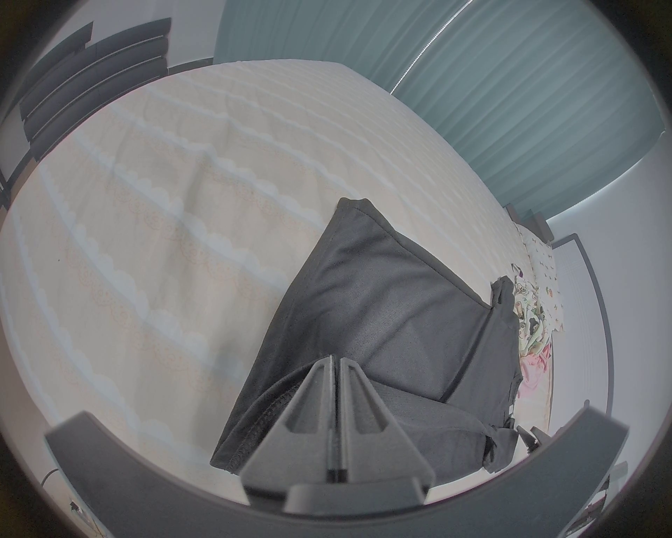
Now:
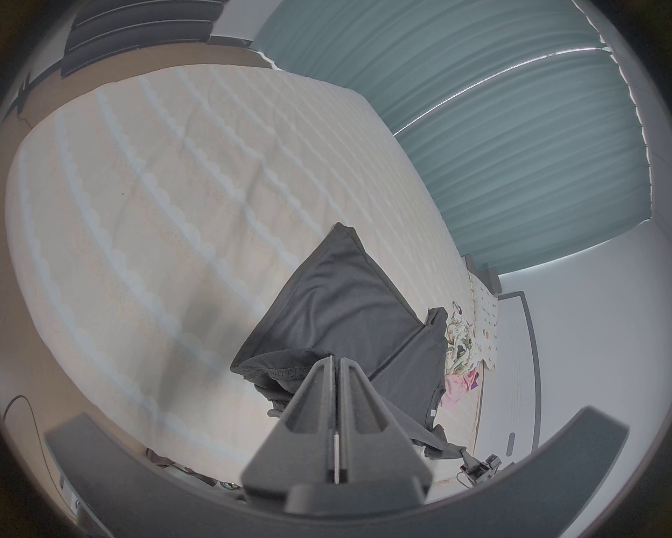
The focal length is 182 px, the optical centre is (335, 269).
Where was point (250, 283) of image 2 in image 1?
[212, 334]
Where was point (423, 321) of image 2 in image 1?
[489, 302]
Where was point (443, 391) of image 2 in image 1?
[520, 380]
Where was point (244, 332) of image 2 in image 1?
[220, 409]
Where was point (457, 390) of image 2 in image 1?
[535, 373]
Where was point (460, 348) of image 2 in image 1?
[532, 321]
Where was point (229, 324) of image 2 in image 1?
[196, 402]
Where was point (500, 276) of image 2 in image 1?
[548, 221]
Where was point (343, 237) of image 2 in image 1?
[354, 218]
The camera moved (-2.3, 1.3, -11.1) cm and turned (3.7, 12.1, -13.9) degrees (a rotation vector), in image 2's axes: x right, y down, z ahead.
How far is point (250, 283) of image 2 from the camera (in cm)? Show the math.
Match in image 1: (212, 334)
Lens distortion: too large to triangulate
Depth: about 20.0 cm
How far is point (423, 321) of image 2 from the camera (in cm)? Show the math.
Match in image 1: (489, 302)
Lens distortion: too large to triangulate
Depth: about 48.6 cm
